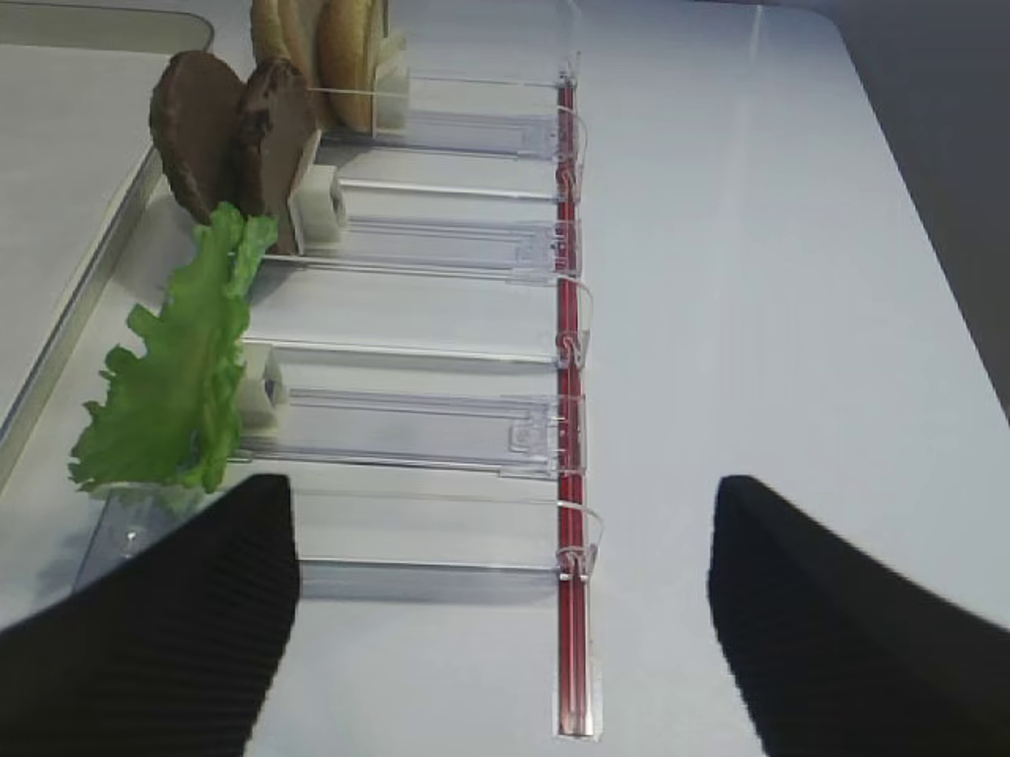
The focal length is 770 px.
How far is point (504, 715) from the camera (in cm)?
26.7
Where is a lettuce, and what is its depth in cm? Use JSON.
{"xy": [166, 426], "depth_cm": 24.6}
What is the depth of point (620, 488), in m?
0.32
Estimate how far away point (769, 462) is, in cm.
33.7
